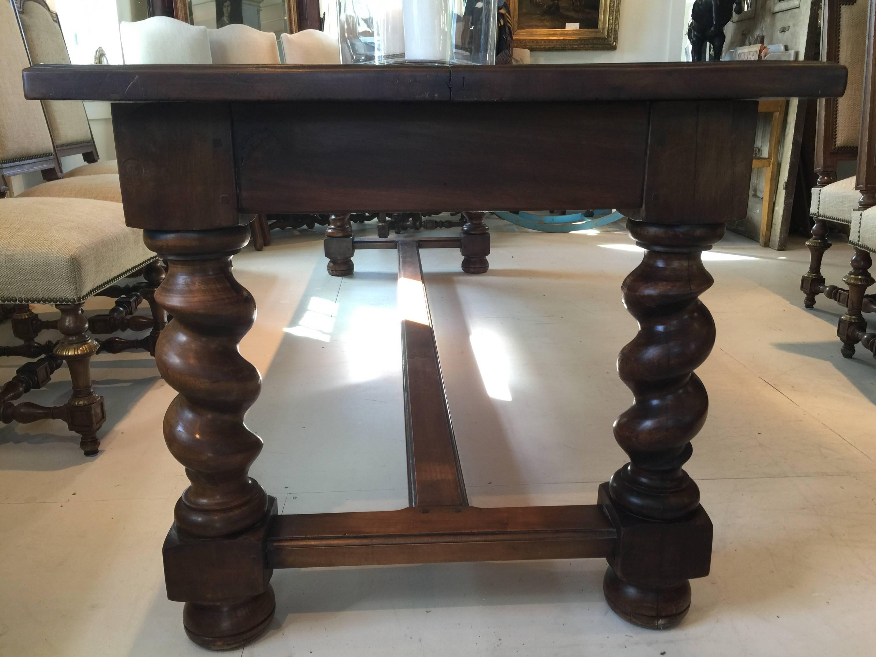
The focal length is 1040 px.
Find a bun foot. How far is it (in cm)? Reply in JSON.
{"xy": [229, 621], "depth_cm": 142.1}
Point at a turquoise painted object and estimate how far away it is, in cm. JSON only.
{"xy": [561, 220], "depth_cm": 472.4}
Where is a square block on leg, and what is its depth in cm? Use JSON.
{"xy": [659, 545], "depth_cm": 143.3}
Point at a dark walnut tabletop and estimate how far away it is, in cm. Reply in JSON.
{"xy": [434, 80], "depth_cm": 119.9}
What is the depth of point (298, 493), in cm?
178.8
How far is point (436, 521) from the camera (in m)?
1.462
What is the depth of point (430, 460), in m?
1.654
